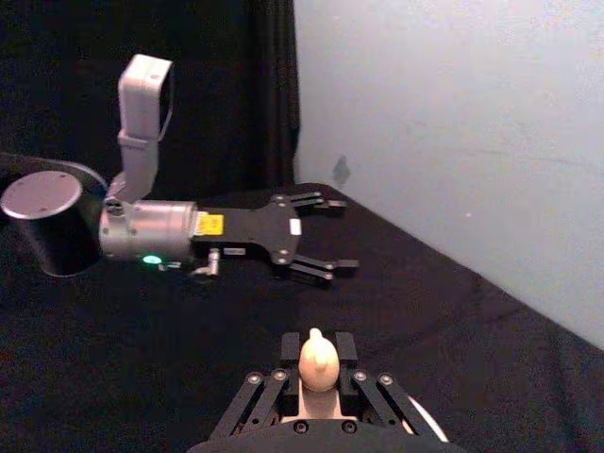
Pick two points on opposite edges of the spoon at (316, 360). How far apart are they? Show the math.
Real size ≈ 1.5 cm
Edges: (299, 360), (339, 360)
Size in pixels = 339 − 299 = 40 px
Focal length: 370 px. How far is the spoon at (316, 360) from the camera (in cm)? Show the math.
Depth = focal length × real size / size in pixels = 370 × 1.5 / 40 = 13.9 cm
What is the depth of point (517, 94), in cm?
42.3
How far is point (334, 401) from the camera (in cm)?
14.5
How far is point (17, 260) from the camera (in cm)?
53.2
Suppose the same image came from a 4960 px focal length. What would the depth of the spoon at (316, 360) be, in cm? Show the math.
Depth = focal length × real size / size in pixels = 4960 × 1.5 / 40 = 186.0 cm
